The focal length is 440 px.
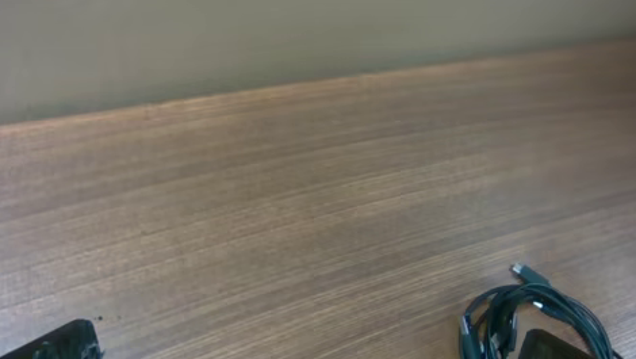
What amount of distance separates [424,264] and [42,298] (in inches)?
11.56

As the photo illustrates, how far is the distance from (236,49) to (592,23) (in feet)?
1.671

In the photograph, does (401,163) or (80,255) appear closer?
(80,255)

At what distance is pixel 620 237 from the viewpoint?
1.383ft

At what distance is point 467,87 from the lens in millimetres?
525

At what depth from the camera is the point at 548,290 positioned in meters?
0.358

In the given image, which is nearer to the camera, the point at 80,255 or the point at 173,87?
the point at 80,255

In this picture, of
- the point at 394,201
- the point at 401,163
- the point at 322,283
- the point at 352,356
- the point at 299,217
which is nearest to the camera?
the point at 352,356

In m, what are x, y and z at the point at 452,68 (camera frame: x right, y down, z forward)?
(0.165, -0.136, 0.543)

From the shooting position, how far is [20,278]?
1.025ft

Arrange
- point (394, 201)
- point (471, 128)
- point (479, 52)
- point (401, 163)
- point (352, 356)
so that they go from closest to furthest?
point (352, 356), point (394, 201), point (401, 163), point (471, 128), point (479, 52)

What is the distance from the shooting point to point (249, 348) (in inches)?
12.13

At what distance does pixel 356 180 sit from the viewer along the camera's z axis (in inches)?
16.30

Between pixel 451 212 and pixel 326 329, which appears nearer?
pixel 326 329

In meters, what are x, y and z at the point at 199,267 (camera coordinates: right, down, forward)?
(-0.092, 0.069, 0.339)

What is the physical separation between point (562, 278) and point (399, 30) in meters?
0.306

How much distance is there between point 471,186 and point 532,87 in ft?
0.660

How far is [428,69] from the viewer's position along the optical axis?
1.749 ft

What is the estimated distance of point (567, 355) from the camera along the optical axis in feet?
0.258

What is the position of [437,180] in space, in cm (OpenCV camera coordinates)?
(11.7, 0.2, 43.0)

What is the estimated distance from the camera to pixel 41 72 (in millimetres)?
379

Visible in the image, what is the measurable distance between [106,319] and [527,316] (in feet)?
1.070

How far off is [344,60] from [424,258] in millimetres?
247
